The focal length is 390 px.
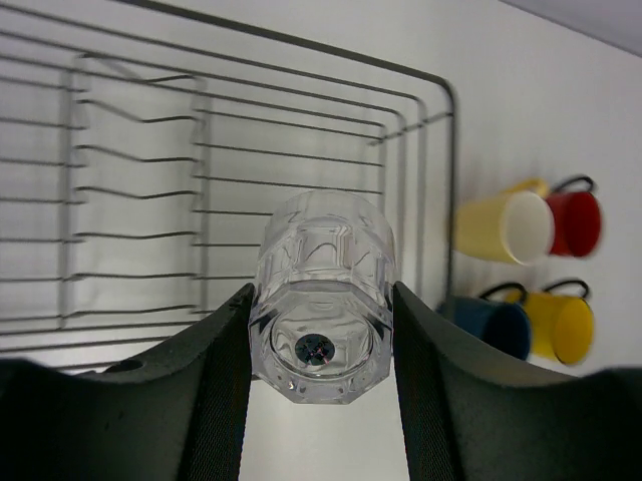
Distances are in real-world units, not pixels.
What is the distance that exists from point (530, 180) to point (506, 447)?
0.60 metres

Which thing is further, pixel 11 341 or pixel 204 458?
pixel 11 341

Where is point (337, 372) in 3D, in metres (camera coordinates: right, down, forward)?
(0.004, 0.043, 0.130)

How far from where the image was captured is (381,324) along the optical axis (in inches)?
4.99

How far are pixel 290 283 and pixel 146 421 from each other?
67 mm

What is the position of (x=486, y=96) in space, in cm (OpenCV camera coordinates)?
(22.0, -20.2, 54.1)

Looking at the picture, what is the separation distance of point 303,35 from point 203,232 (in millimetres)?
237

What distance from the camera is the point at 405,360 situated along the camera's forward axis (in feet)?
0.36

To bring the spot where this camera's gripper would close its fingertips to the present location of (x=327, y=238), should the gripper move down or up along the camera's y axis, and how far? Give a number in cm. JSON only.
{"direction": "up", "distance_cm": 2.0}

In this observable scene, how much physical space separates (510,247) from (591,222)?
0.521 ft

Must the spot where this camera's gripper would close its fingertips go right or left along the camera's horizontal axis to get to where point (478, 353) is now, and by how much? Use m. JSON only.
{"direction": "right", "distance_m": 0.033}

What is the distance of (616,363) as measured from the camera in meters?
0.68

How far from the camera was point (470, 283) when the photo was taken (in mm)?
528

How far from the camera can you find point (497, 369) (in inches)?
2.72

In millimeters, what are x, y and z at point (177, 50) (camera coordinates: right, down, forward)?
(-140, -179, 363)

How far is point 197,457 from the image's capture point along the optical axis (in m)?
0.08

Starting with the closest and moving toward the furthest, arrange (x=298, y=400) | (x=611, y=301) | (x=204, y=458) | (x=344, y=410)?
(x=204, y=458) < (x=298, y=400) < (x=344, y=410) < (x=611, y=301)

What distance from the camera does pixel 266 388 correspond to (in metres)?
0.40

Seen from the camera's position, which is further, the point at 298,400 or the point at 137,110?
the point at 137,110

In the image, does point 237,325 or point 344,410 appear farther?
point 344,410

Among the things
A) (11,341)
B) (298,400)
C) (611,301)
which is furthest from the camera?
(611,301)

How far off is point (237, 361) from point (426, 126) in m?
0.45

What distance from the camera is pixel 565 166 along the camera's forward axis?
617mm

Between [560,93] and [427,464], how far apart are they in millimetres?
688

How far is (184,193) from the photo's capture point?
0.37m

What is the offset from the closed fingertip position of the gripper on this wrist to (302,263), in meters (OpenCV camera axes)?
(-0.006, -0.012, -0.021)

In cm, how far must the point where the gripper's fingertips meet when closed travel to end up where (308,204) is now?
3.4
